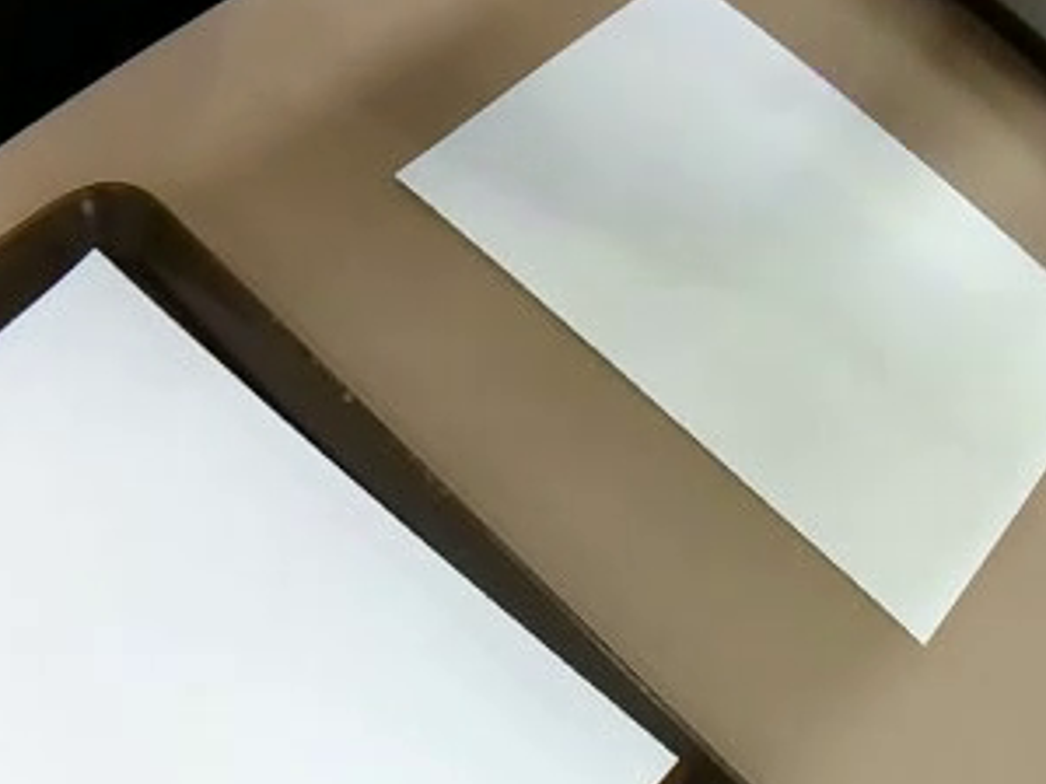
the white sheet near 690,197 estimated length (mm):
294
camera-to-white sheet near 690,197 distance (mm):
553
